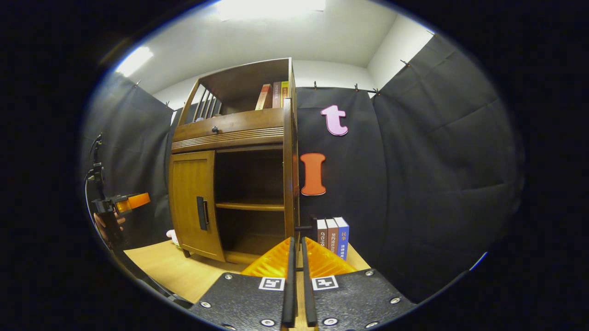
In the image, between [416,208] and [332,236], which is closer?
[332,236]

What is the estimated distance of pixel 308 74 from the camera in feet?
5.622

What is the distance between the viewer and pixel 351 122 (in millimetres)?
1026

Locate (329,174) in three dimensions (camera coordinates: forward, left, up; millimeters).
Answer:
(996, -235, -40)

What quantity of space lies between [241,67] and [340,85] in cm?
149.8

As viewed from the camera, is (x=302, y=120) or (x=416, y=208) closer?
(x=416, y=208)

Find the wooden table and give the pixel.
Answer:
(184, 271)

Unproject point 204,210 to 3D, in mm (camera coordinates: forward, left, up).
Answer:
(451, 339, -174)

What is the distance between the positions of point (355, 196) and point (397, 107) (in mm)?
825

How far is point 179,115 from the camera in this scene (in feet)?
3.820

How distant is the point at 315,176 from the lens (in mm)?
1003

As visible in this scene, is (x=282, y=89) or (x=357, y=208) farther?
(x=357, y=208)

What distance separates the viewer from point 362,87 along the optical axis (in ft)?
3.693

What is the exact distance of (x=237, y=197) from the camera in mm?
679

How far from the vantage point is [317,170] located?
3.302 feet

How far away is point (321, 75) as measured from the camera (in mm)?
1689

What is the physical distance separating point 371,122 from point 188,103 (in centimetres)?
127.7

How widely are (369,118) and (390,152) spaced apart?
0.350 metres
